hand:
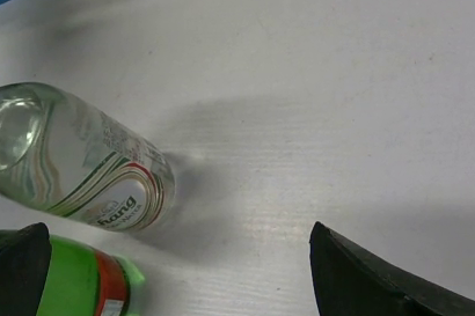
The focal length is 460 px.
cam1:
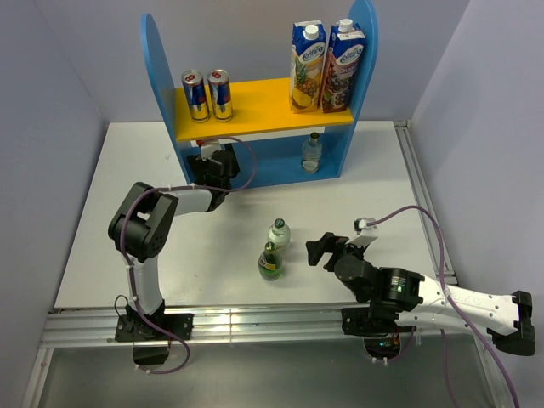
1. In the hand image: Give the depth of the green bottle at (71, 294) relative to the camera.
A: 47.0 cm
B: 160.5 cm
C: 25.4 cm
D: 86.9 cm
C
